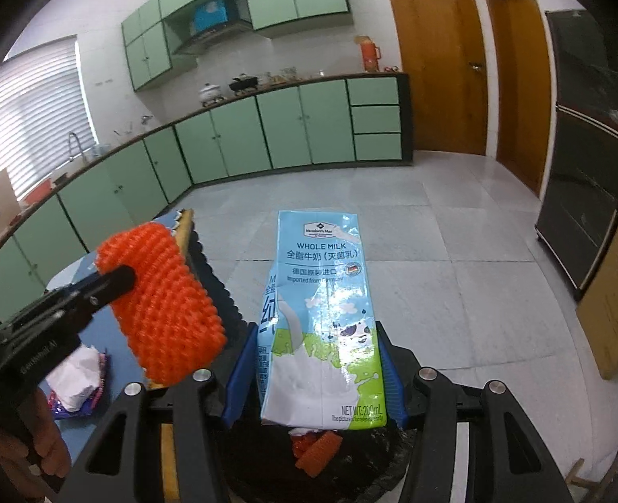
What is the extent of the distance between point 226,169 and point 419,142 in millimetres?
1914

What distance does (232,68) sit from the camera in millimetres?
1984

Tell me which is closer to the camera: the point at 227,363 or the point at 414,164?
the point at 227,363

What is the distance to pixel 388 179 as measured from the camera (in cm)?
165.4

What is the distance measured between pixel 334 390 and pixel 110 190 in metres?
2.04

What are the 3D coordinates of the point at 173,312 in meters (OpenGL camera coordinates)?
(-0.079, -0.035, -0.125)

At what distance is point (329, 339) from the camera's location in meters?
0.10

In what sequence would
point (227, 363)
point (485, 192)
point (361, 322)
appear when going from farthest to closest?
point (485, 192) > point (361, 322) > point (227, 363)

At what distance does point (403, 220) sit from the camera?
122.3cm

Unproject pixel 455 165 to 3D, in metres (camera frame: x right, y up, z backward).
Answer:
(1.254, 0.763, -1.775)

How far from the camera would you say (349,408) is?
8.0 centimetres

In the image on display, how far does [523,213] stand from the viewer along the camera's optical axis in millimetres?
1095

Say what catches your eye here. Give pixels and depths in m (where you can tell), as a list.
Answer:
- upright whole-milk carton [318,294]: 0.113 m
- orange scrap [318,451]
- black bag [354,472]: 0.275 m

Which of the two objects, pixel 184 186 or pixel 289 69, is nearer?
pixel 289 69

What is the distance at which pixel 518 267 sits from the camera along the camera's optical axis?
0.80m

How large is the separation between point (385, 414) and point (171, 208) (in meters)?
2.46

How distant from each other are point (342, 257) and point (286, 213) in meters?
0.04

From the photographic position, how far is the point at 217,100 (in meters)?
1.99
